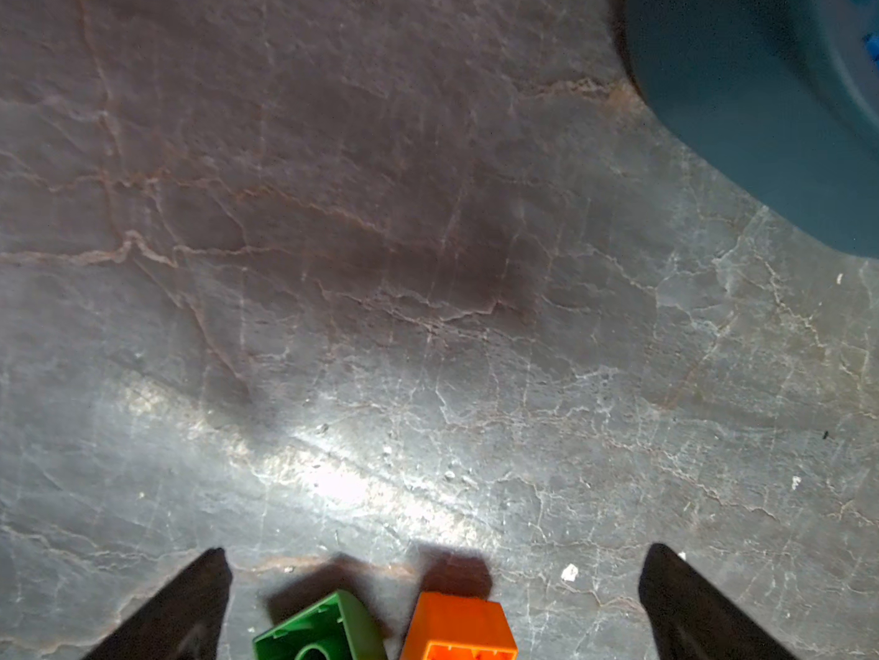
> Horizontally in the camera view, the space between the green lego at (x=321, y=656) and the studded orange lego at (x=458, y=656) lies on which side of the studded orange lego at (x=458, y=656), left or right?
Left
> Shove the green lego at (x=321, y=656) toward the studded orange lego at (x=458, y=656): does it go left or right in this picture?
Right
